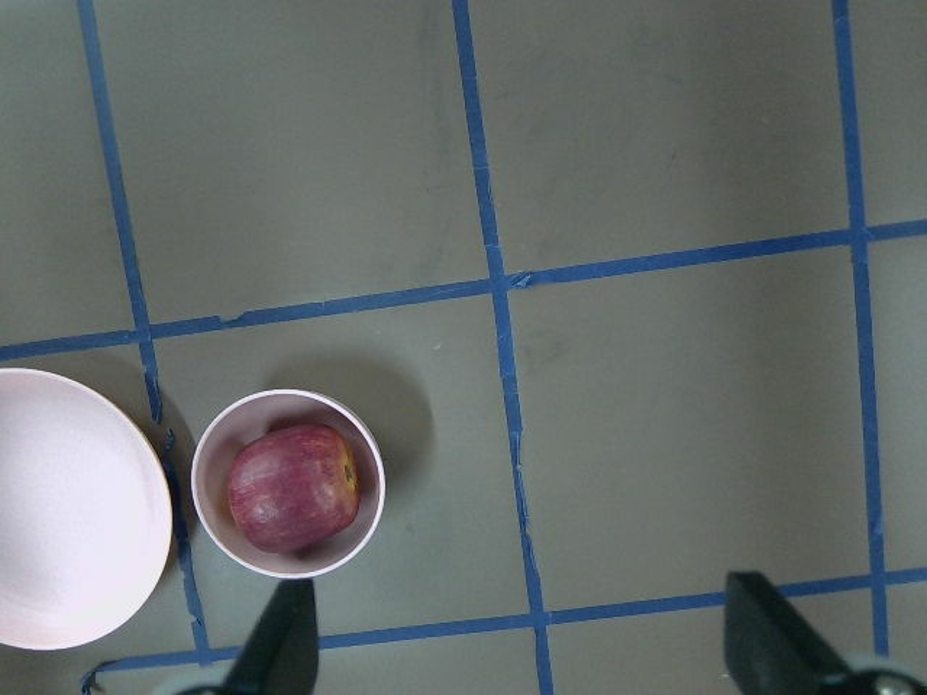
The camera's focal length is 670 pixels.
Question: Am I, at my fingertips, closer than 5 inches to the bowl seen at x=216, y=443? Return a boolean.
Answer: False

Question: How far does the apple seen at x=293, y=490 sit to either side of the jaws? Give it in inches.
Answer: Left by 4.5 inches

Question: Compute the distance along the gripper's forward axis from the finger tips to the apple seen at x=293, y=490. Give it in inches.
Answer: Approximately 8.9 inches

